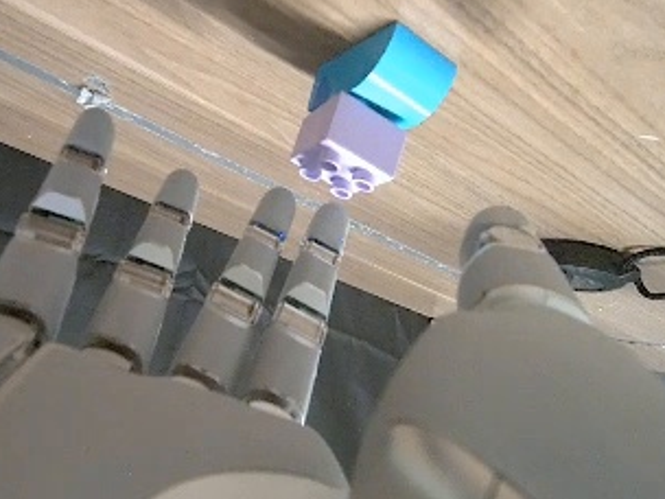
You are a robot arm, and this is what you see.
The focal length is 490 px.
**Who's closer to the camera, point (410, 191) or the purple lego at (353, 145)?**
The purple lego at (353, 145).

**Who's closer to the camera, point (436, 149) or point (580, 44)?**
Point (580, 44).

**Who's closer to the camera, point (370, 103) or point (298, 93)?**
Point (370, 103).

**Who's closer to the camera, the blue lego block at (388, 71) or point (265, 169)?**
The blue lego block at (388, 71).

